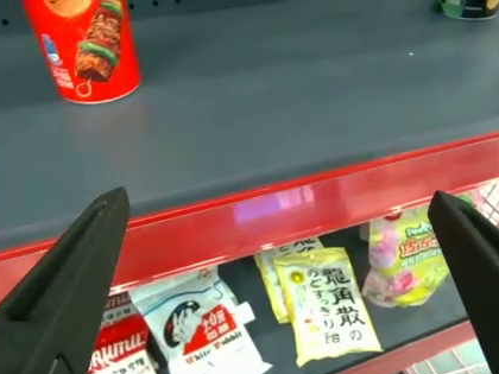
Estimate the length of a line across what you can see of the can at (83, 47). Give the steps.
Actual size ≈ 6.1 cm
Edge pixels: (46, 55), (132, 37)
Size in the image = √((132 − 46)² + (55 − 37)²) = 88 px
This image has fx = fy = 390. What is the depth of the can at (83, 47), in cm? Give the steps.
Depth = focal length × actual size / size in the image = 390 × 6.1 / 88 = 27.0 cm
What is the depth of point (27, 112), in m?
0.29
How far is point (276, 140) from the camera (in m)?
0.26
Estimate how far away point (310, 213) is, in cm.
24.3
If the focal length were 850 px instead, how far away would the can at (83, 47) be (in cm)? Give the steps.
Depth = focal length × actual size / size in the image = 850 × 6.1 / 88 = 58.9 cm
